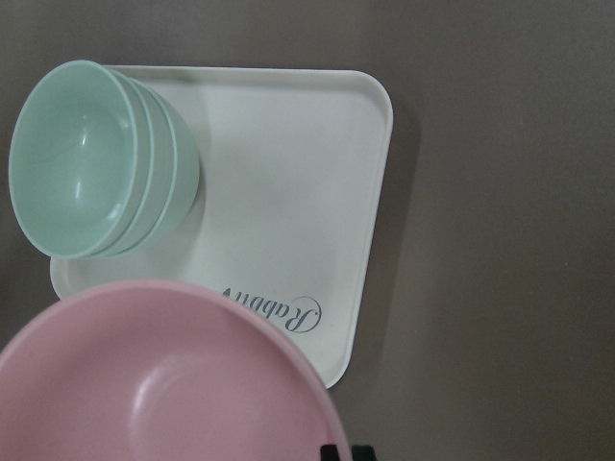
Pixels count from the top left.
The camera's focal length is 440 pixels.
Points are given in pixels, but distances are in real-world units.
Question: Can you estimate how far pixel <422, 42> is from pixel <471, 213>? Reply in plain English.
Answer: That's roughly 11.7 cm.

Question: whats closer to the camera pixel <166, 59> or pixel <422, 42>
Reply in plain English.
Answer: Pixel <422, 42>, it seems.

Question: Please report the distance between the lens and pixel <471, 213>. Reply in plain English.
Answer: 27.4 cm or so.

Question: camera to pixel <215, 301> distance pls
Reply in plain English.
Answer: About 17.7 cm from the camera.

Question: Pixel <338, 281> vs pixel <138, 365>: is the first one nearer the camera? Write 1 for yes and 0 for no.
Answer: 0

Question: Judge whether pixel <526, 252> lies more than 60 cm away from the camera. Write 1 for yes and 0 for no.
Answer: 0

